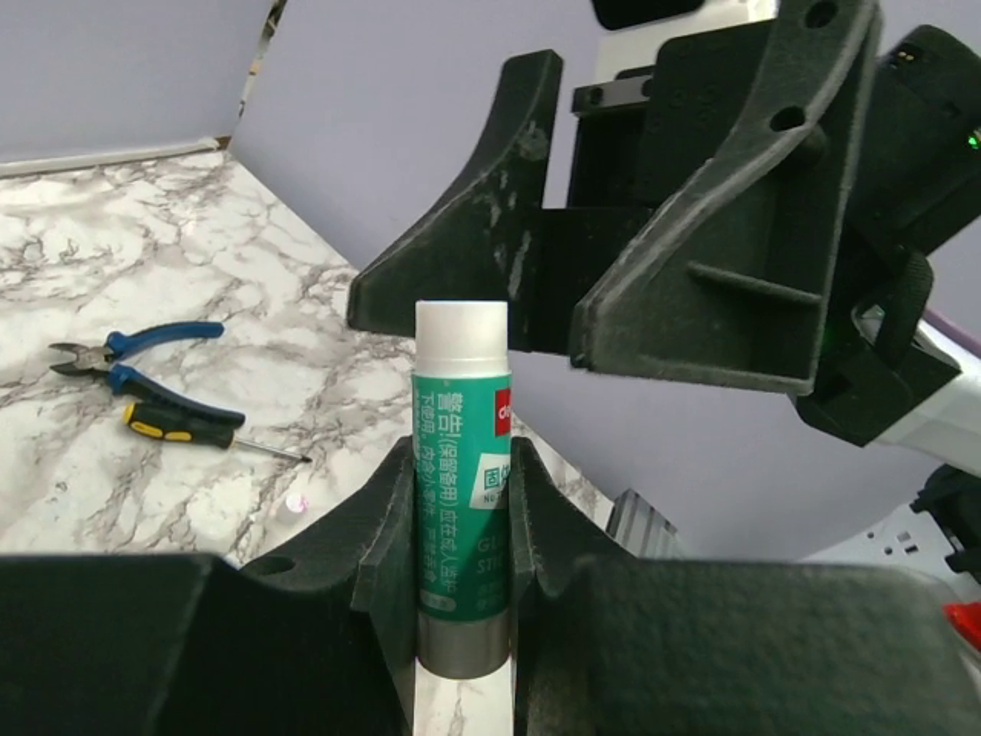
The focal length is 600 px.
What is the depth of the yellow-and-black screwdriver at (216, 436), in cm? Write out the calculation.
Real size ≈ 16.0 cm
Edge pixels: (124, 413), (310, 460)
Apparent size = √((310 − 124)² + (460 − 413)²) = 192 px
Distance = focal length × real size ÷ apparent size = 600 × 16.0 ÷ 192 = 50.0 cm
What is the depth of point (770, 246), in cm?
15.4
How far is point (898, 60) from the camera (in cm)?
20.8
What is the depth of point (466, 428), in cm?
11.0
